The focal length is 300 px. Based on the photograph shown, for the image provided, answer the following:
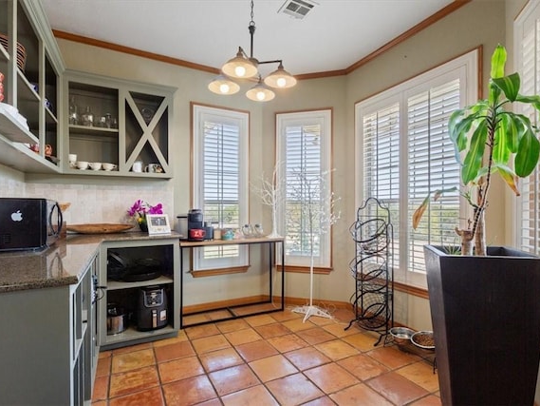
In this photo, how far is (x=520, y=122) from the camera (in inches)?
53.1

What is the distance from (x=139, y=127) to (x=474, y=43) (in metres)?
2.98

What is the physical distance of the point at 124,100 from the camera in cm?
282

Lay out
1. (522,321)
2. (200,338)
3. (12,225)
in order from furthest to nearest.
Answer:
(200,338)
(12,225)
(522,321)

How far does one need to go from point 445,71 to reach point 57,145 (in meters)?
3.24

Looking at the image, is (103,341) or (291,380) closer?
(291,380)

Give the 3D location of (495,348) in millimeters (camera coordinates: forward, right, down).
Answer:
(1367, 1047, 672)

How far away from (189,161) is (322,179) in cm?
150

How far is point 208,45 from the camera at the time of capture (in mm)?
2952

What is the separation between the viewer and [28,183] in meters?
2.69

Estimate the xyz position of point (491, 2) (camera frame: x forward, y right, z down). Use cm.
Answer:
(208, 156, -141)

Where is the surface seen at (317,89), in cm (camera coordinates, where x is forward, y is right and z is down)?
(353, 56, -133)

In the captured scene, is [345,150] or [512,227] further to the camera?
[345,150]

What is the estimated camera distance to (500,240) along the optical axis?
2042 millimetres

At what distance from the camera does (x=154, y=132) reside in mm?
3177

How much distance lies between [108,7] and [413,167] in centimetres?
283

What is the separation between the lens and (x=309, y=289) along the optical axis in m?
3.53

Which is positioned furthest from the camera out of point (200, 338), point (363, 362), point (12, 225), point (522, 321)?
point (200, 338)

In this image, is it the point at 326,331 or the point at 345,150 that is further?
the point at 345,150

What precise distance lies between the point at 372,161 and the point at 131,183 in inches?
96.9

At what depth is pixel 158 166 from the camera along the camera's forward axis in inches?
120

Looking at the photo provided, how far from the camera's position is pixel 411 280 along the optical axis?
265 cm

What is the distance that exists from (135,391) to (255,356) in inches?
34.3
